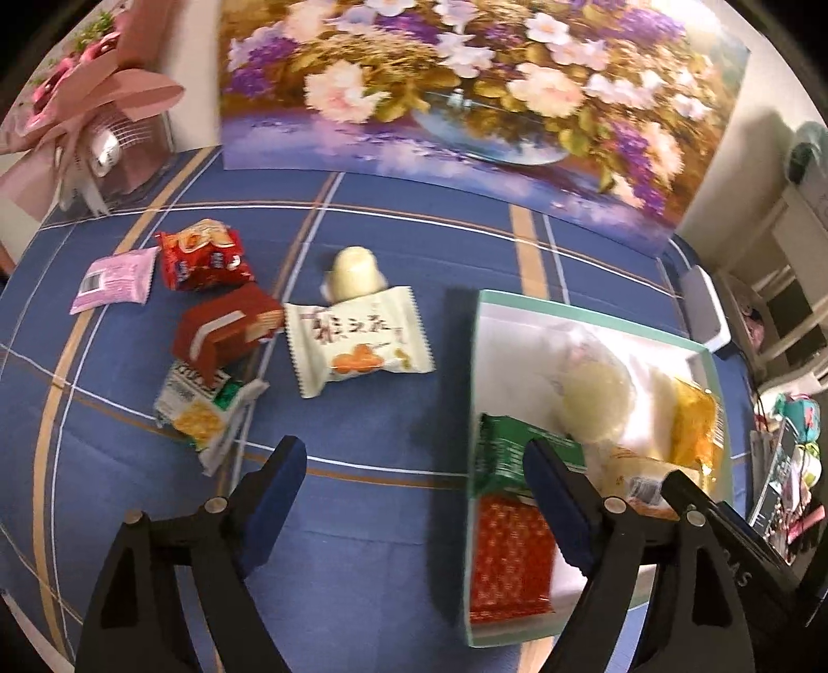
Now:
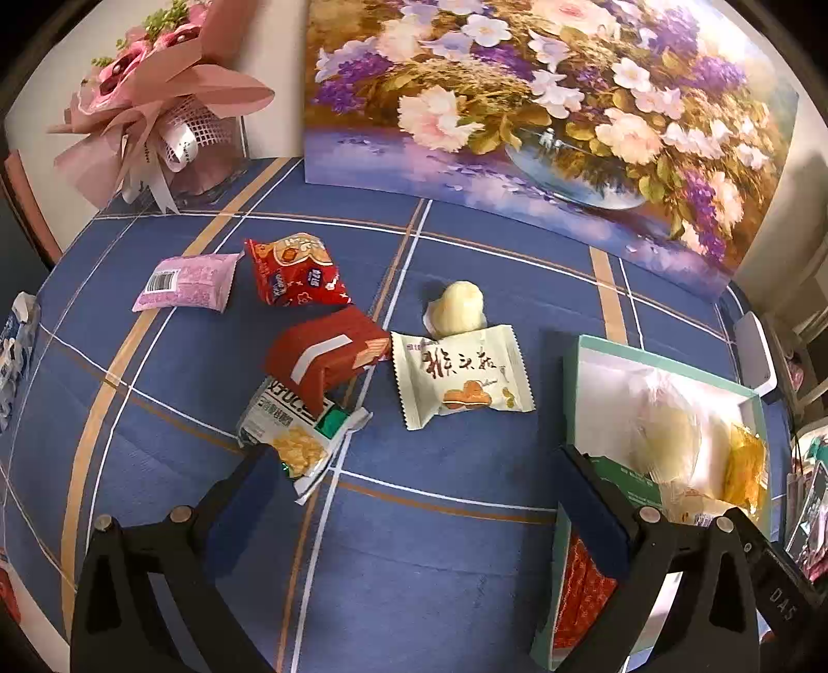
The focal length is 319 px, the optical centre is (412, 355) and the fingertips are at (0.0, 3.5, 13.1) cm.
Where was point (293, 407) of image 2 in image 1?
[195, 383]
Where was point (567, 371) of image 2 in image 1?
[471, 329]
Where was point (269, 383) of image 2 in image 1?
[177, 364]
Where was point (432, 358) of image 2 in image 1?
[322, 325]
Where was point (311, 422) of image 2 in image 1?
[210, 396]
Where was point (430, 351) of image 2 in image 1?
[321, 318]
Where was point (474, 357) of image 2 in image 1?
[366, 321]
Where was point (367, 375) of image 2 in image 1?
[268, 348]
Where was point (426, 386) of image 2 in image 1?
[317, 353]
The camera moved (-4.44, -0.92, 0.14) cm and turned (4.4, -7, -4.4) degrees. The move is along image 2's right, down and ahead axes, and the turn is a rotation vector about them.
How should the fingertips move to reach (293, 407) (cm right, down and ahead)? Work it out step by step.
In image 1: (195, 383)
Lens distortion: too large to triangulate
Depth ≈ 17.1 cm
Right of the camera ≈ -6.8 cm
Down from the camera ≈ 3.0 cm
From the fingertips = (right, down, depth) - fingertips = (-6.8, 3.0, 17.1) - (0.0, 3.5, 13.1) = (-6.8, -0.5, 4.0) cm
Between the fingers? no
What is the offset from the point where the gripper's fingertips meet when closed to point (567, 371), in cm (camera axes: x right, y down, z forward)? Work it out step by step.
In image 1: (471, 329)
Lens distortion: too large to triangulate
Depth ≈ 21.1 cm
Right of the camera ≈ 11.2 cm
Down from the camera ≈ 1.2 cm
From the fingertips = (right, down, depth) - fingertips = (11.2, 1.2, 21.1) - (0.0, 3.5, 13.1) = (11.2, -2.3, 8.0) cm
Between the fingers? no
